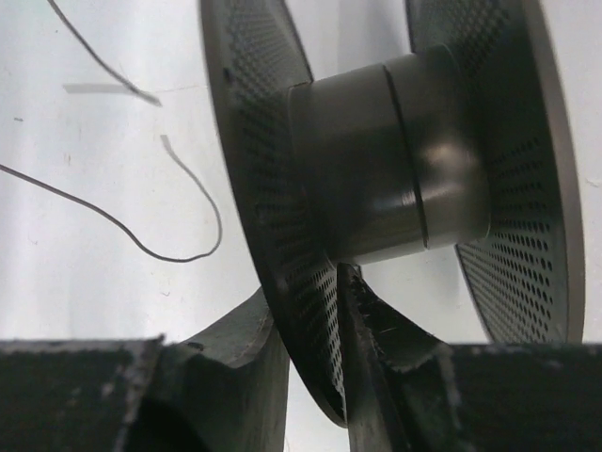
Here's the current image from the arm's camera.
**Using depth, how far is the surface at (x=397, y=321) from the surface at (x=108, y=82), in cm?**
38.0

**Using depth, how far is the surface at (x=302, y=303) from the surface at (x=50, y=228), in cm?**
39.3

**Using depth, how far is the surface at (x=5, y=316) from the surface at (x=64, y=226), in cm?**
13.2

